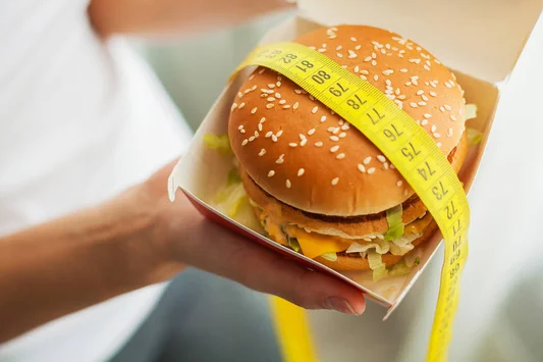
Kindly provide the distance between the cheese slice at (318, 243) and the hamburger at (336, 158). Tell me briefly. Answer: I get 0.043 m.
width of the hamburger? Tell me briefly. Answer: About 0.104 m.
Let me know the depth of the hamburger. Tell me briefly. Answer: That's 0.368 m.
